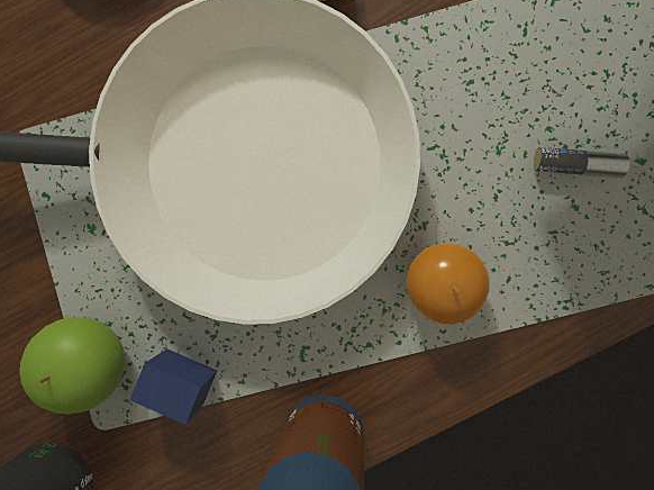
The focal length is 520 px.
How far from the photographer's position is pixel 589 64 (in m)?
0.396

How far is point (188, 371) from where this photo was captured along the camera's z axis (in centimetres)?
40.5

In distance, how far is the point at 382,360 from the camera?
0.419 m

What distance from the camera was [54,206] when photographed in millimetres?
433

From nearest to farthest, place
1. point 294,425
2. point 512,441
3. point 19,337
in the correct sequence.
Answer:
point 294,425
point 19,337
point 512,441

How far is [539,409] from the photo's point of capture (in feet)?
3.462

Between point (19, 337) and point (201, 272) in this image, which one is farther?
point (19, 337)

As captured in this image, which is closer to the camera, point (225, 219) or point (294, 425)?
point (294, 425)

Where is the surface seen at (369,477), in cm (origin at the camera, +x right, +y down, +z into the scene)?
(9.4, 51.7, 116.7)

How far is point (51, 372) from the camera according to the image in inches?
14.57

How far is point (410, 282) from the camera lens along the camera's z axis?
0.376 meters

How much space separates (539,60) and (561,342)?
0.728 feet

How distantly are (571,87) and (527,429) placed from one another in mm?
803

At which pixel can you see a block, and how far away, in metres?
(173, 386), 0.388 metres

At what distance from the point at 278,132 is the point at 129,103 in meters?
0.113

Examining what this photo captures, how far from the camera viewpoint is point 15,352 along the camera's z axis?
1.455 feet

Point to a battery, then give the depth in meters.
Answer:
[581, 162], 0.382 meters

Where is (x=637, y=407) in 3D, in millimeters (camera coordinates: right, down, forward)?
(537, 281, 892)

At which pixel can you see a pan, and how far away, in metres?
(246, 155), 0.415 metres

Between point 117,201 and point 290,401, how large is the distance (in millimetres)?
208
